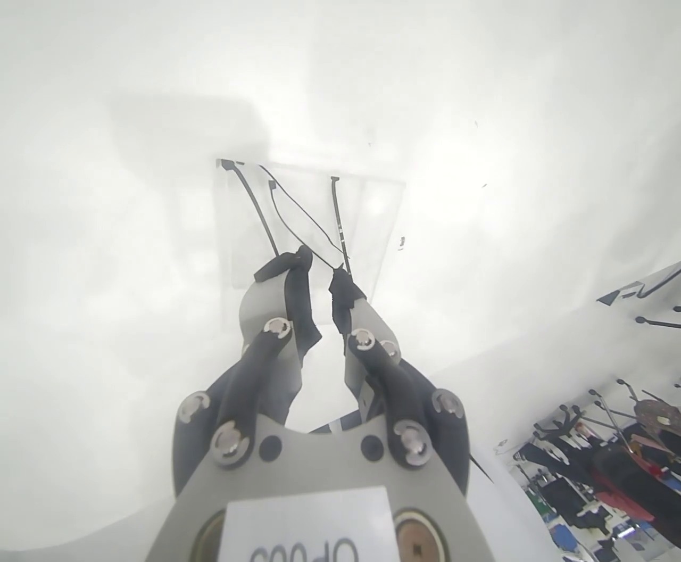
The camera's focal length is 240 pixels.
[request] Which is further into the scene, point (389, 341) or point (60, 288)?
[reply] Point (60, 288)
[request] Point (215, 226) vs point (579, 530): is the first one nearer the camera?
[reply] Yep
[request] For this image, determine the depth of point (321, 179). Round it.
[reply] About 6 inches
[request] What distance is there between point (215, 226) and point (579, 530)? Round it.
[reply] About 252 inches
